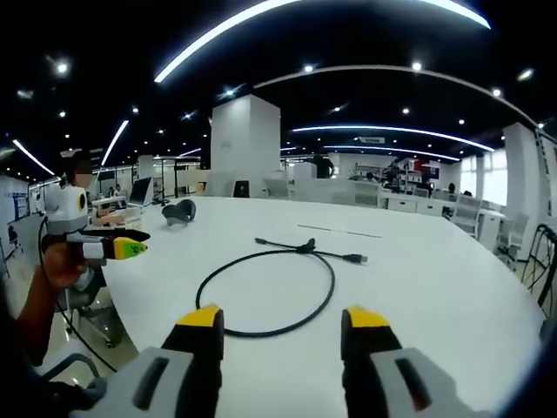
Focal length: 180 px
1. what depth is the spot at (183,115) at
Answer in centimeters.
About 340.9 centimeters
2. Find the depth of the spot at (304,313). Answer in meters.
About 0.216 meters
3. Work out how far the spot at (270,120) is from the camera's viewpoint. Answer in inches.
About 126.7 inches
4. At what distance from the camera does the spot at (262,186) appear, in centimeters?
About 321.9 centimeters
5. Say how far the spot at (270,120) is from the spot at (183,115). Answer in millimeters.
About 2216 millimeters
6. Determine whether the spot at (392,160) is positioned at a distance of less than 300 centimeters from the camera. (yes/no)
No
